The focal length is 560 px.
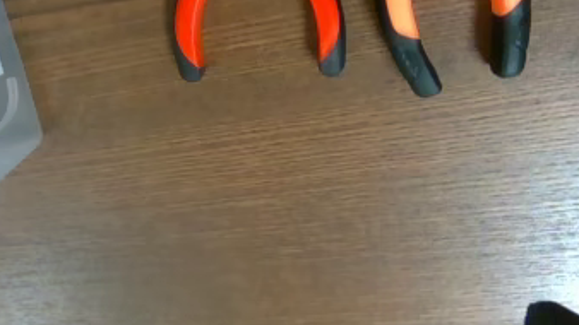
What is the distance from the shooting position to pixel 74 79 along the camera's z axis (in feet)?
0.84

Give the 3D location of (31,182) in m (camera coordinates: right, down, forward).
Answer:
(-0.135, 0.010, 0.282)

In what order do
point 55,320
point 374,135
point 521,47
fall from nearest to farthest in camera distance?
point 521,47 → point 374,135 → point 55,320

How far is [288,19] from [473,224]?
0.422 ft

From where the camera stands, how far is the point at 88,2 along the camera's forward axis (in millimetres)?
241

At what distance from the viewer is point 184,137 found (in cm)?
26.4

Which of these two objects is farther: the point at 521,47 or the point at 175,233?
the point at 175,233

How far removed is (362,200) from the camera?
0.27 metres

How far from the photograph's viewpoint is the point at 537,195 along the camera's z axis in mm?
259

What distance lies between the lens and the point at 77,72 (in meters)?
0.26

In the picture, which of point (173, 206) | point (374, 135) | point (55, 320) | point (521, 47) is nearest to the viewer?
point (521, 47)

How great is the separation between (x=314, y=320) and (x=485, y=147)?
12.5 cm

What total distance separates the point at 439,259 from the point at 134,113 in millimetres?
162

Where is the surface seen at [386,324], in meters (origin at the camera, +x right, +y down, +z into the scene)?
(0.049, 0.083, 0.295)

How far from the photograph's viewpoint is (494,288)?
0.28m

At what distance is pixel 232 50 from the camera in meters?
0.24

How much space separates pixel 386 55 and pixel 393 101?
2.1cm

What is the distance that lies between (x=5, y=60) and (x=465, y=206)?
0.719ft

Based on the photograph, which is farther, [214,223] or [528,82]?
[214,223]

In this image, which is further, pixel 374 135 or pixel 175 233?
pixel 175 233

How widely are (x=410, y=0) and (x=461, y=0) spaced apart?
26mm

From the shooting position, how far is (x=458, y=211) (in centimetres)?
26.6

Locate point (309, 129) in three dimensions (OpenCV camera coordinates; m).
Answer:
(0.009, -0.016, 0.256)
